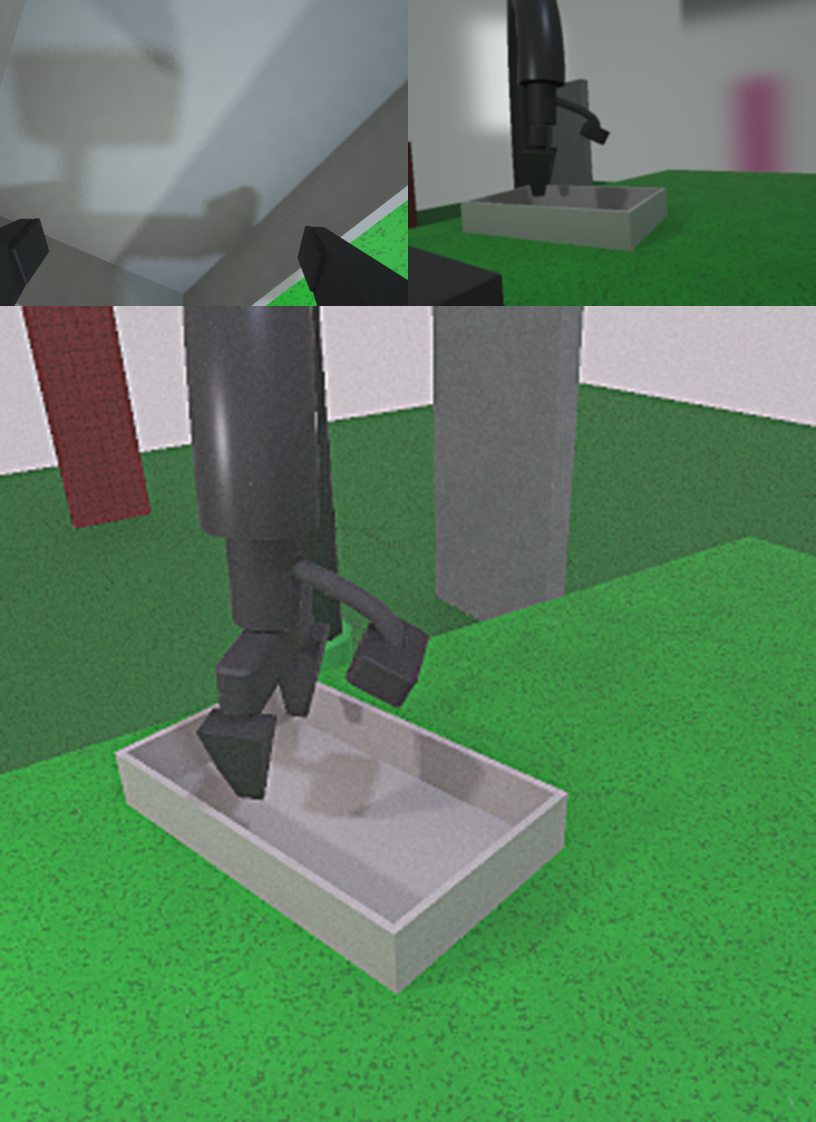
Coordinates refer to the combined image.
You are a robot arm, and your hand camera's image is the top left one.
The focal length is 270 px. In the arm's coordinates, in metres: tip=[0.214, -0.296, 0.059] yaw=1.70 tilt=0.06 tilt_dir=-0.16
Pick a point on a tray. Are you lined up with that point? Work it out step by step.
Tray: pixel (197, 140)
Going straight down, the gripper lands at: (185, 164)
Offset right in the picture ≈ 0.006 m
Offset up in the picture ≈ 0.014 m
Picture right, in the arm's axes = (cos(yaw), sin(yaw)) = (cos(1.70), sin(1.70)) = (-0.129, 0.992)
Picture up, in the arm's axes = (-sin(yaw), cos(yaw)) = (-0.992, -0.129)
Move = offset right · picture right + offset up · picture up = 0.006 · (-0.129, 0.992) + 0.014 · (-0.992, -0.129) = (-0.015, 0.004) m
Goal = tip + move = (0.214, -0.296) + (-0.015, 0.004) = (0.199, -0.292) m
Length of the move = √((-0.015)² + 0.004²) = 0.016 m
Lined up (within 0.02 m)? 0.016 < 0.02, so yes
